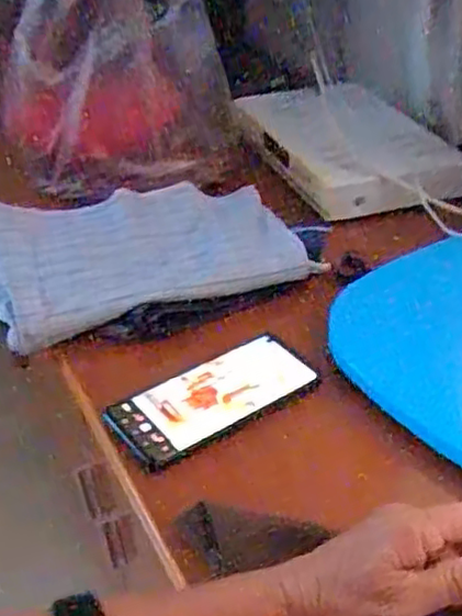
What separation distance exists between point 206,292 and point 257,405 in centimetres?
14.2

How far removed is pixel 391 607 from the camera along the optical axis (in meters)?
0.32

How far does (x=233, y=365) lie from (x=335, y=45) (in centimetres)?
47.7

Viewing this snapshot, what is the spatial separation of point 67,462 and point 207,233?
0.865 feet

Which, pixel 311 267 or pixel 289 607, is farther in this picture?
pixel 311 267

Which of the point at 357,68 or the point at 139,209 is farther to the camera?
the point at 357,68

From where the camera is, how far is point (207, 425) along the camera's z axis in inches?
20.01

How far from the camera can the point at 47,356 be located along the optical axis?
584 mm

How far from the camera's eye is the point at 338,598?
0.33 meters

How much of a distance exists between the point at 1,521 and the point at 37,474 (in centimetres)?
4.5

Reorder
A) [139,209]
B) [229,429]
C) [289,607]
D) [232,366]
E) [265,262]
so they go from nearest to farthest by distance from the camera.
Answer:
[289,607], [229,429], [232,366], [265,262], [139,209]

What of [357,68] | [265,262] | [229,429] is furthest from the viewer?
[357,68]

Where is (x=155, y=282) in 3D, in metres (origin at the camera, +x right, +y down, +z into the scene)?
(-0.065, -0.020, 0.630)

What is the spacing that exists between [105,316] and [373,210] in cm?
32.4

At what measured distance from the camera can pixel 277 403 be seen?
1.729 feet

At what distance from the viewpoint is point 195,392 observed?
53.6cm

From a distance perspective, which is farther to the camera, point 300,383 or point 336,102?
point 336,102

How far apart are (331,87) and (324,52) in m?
0.05

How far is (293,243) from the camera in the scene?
67.8 cm

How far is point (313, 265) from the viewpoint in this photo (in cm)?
65.9

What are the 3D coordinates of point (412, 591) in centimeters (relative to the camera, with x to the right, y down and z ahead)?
(9.0, 14.0, 32.3)

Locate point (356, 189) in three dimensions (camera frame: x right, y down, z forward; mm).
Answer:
(133, -122, 752)

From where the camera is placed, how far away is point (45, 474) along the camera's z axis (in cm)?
57.1
